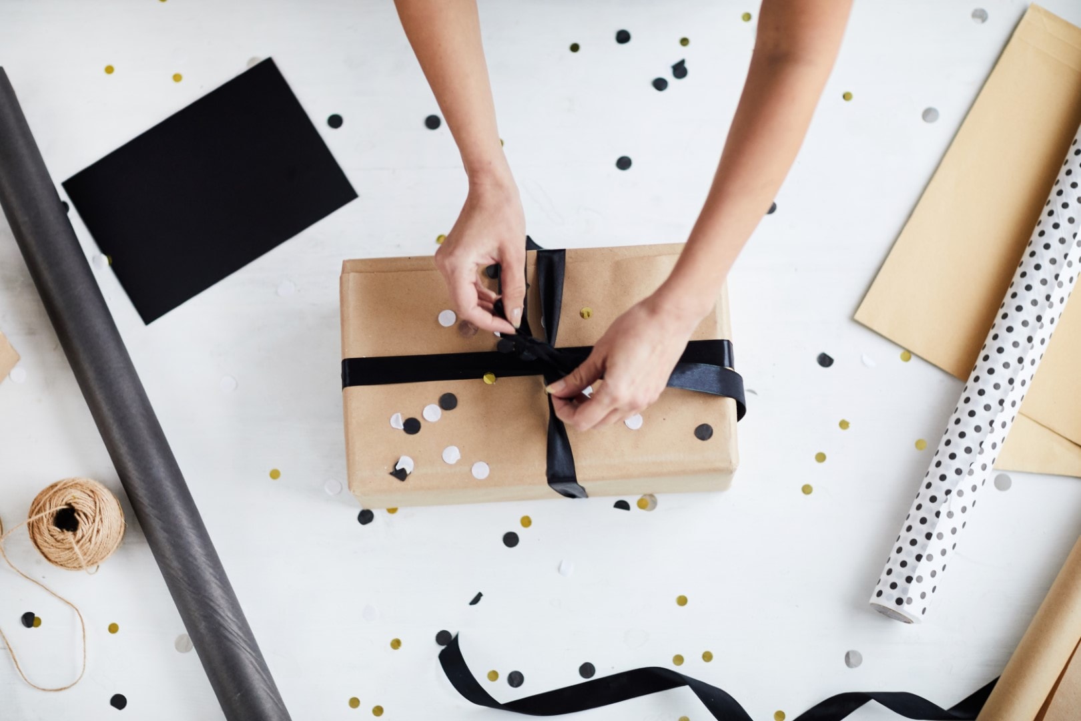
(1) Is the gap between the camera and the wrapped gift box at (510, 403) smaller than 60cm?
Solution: No.
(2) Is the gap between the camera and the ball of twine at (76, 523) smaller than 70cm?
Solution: No.
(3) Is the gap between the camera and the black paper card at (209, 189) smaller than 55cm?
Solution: No.
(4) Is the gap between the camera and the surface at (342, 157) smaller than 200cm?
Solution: Yes.
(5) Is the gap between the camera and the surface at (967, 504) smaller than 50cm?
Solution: No.
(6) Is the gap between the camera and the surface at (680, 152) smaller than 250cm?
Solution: Yes.
